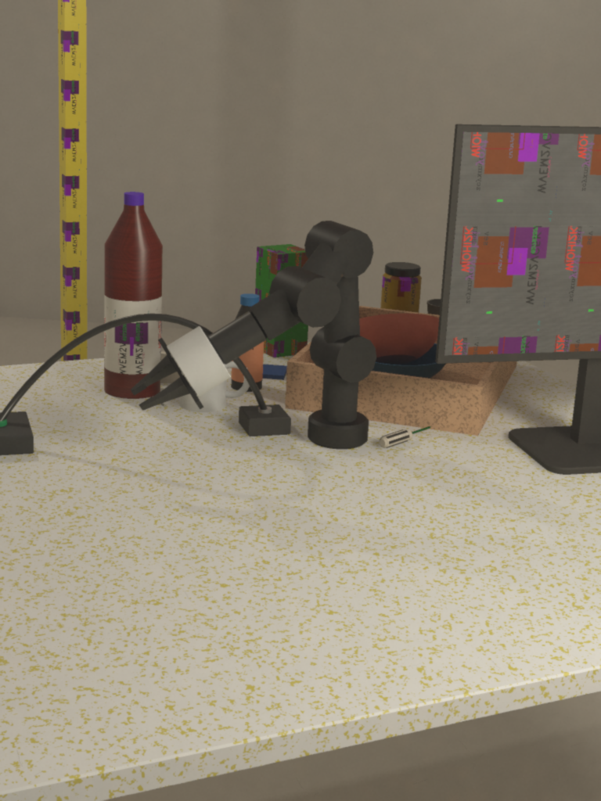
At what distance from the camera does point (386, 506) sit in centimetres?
165.7

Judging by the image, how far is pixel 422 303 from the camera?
500.3 centimetres

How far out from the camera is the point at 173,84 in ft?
15.82

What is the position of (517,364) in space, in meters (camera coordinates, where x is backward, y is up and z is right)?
(-2.307, 0.063, 0.383)

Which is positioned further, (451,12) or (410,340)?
(451,12)

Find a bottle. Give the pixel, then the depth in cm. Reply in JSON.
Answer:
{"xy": [132, 296], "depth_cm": 197.1}

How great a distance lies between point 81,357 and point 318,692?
221.6cm

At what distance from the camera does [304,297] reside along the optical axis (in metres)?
1.67

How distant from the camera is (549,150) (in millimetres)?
1725

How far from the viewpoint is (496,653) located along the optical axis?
1.31 metres

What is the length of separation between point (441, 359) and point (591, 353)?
22.4 centimetres

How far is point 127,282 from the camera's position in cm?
196.4

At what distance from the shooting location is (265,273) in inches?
88.96

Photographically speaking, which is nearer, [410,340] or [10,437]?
[10,437]

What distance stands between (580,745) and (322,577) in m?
1.17

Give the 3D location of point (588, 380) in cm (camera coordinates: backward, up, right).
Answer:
(-186.1, 2.8, 40.9)

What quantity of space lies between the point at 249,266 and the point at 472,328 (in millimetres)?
3288
